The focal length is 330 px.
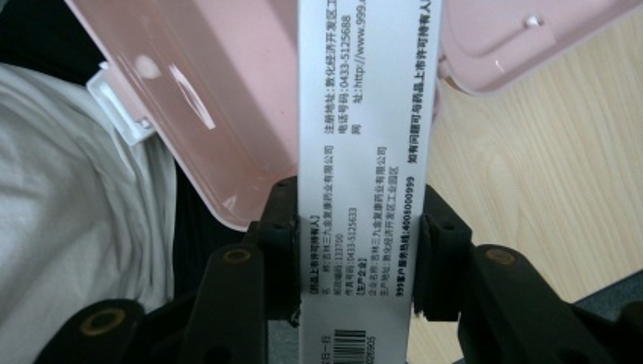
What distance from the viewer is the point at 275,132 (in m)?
0.319

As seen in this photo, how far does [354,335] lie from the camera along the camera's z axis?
91 mm

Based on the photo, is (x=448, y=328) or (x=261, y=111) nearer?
(x=261, y=111)

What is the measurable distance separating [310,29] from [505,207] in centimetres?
34.8

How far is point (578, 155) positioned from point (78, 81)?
539 millimetres

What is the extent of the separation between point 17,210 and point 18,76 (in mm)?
147

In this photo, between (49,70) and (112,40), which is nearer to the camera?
(112,40)

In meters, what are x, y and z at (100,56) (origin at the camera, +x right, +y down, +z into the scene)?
(-0.243, -0.139, 0.361)

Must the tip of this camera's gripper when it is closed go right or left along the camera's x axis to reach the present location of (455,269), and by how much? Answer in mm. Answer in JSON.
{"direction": "right", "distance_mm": 22}

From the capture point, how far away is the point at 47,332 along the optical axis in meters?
0.266

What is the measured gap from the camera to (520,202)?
1.144 feet

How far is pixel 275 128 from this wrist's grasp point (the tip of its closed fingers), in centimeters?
22.0

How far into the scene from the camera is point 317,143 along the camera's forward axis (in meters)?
0.078

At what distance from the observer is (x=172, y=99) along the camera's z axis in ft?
0.755

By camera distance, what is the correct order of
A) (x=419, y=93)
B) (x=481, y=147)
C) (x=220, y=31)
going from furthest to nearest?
(x=481, y=147) > (x=220, y=31) > (x=419, y=93)

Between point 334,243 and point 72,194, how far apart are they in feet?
1.010

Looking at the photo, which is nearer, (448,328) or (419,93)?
(419,93)

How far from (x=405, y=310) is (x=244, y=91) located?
0.267 m

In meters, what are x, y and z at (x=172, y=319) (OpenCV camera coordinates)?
(-0.029, 0.027, 0.064)

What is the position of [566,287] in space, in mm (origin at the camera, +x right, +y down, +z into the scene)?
(284, 121, 377)

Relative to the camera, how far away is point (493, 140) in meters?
0.330

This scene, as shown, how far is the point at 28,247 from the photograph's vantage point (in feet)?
0.826

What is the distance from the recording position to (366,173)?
7.9cm

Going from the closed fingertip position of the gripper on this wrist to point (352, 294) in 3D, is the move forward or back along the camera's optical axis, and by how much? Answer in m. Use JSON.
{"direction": "back", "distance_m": 0.024}

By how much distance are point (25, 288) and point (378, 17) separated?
0.320 metres

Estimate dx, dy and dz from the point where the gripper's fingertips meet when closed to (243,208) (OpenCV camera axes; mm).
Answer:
(-64, 10, 122)

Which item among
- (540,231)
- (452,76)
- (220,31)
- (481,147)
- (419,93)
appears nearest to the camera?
(419,93)
